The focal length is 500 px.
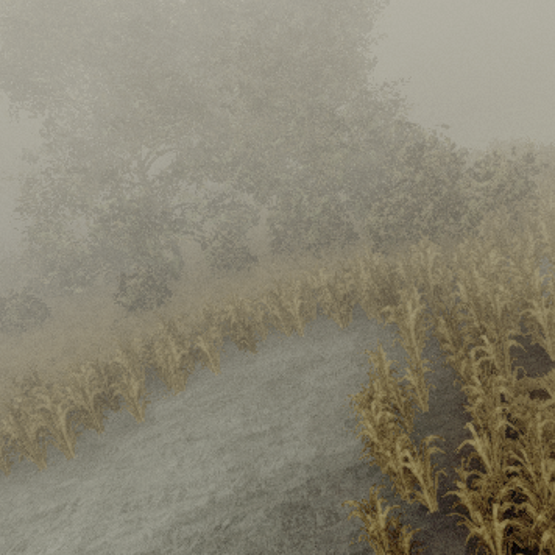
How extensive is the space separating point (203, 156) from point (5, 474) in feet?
53.1

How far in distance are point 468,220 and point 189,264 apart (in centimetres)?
1716

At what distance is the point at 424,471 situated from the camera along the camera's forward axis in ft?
27.7

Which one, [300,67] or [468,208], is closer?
[468,208]

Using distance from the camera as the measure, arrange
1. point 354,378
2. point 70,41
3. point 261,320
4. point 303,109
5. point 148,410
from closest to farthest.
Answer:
point 354,378 → point 148,410 → point 261,320 → point 303,109 → point 70,41

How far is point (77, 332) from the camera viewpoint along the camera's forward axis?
79.0 ft

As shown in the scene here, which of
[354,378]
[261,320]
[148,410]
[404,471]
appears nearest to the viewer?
[404,471]

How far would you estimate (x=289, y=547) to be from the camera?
9.23m

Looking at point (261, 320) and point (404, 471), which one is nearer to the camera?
point (404, 471)

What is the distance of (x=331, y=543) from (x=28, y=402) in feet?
35.6

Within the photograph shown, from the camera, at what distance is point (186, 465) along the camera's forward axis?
12628 millimetres

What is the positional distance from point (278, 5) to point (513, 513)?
24862mm

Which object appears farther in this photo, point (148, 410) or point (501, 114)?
point (501, 114)

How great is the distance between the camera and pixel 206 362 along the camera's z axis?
53.2 feet

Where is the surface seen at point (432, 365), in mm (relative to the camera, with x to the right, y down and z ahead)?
(4046, 2216, 12763)

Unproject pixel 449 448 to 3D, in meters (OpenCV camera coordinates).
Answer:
(3.43, 3.30, 9.87)

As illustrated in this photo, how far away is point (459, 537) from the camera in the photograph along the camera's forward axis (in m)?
8.05

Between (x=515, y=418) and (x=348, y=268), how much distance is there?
31.4ft

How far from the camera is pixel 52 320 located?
28900 mm

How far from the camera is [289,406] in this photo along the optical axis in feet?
44.1

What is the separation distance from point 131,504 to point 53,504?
7.46ft

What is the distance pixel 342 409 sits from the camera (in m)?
12.4

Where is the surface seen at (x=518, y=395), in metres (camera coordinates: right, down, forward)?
(5.15, 2.47, 10.37)
